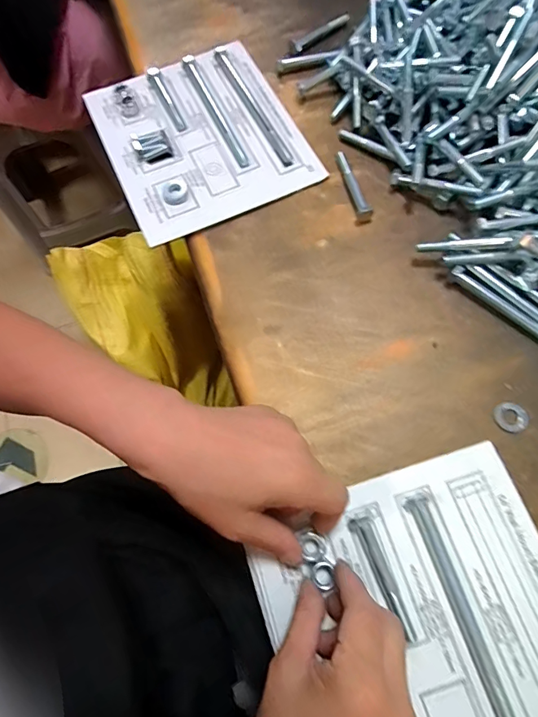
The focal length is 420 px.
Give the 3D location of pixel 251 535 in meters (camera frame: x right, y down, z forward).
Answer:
(-0.011, 0.109, 0.255)

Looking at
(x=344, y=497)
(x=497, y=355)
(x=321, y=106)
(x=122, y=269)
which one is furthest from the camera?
(x=122, y=269)

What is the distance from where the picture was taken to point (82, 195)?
1.36 meters

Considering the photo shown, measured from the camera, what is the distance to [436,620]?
27.4cm

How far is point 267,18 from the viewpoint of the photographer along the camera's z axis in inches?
20.14

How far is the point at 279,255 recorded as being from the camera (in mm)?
393

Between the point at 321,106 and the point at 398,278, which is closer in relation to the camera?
the point at 398,278

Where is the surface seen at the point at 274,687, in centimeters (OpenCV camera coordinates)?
(0.3, 17.9, 22.6)

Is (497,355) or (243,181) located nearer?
(497,355)

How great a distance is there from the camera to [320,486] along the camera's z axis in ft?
0.82

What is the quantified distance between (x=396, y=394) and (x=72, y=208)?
1387 mm

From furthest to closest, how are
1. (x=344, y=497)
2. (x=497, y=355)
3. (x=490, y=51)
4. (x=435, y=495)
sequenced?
(x=490, y=51) → (x=497, y=355) → (x=435, y=495) → (x=344, y=497)

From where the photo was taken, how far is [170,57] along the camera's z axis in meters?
0.50

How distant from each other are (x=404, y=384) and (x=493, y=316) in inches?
3.99

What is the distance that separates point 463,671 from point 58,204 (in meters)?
1.56

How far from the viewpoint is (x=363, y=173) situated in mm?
420

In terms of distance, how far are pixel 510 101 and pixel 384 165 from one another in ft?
0.39

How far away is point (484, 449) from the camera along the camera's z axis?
1.015ft

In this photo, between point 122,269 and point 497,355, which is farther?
point 122,269

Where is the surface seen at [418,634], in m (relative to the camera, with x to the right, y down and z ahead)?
(0.097, 0.179, 0.270)

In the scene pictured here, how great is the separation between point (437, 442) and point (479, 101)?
317 millimetres

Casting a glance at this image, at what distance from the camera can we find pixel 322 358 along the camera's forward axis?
358 millimetres

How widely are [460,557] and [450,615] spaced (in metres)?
0.04
